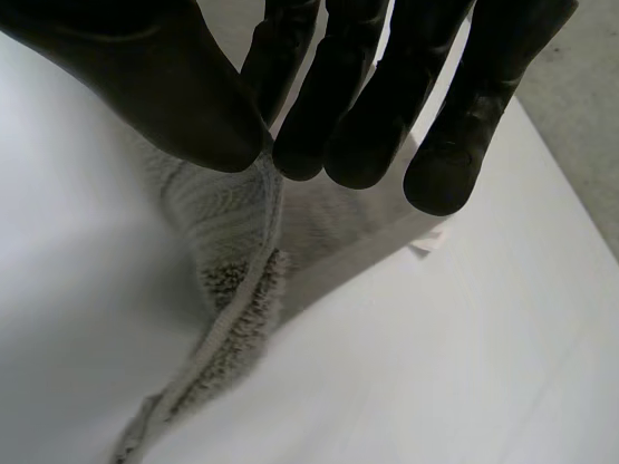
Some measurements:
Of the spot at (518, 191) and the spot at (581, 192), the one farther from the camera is the spot at (581, 192).
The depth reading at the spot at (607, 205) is six hundred thirty-seven millimetres.
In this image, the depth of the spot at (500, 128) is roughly five hundred ninety-five millimetres.
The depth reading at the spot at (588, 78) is six hundred six millimetres.
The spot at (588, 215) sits six hundred fifty-three millimetres from the camera.
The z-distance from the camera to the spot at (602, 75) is five hundred ninety-five millimetres.
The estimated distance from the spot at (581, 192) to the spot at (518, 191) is one hundred seventy-three millimetres.
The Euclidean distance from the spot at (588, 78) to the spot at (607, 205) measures one hundred eighty-three millimetres.
